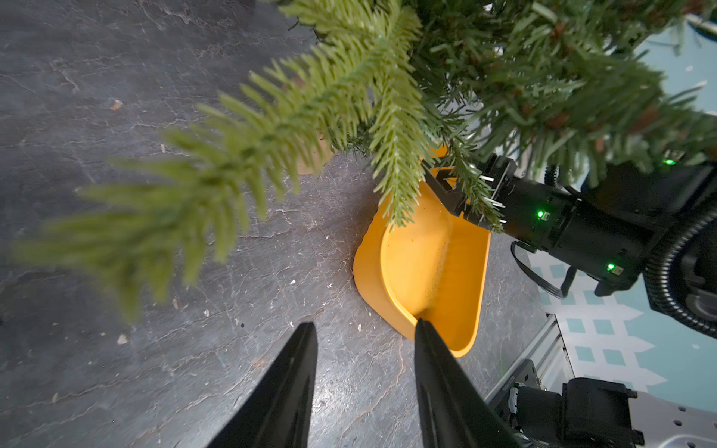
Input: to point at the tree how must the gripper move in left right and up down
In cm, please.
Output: 1.8 centimetres right / 9.6 centimetres up
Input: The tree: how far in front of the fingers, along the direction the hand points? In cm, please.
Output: 6.0 centimetres
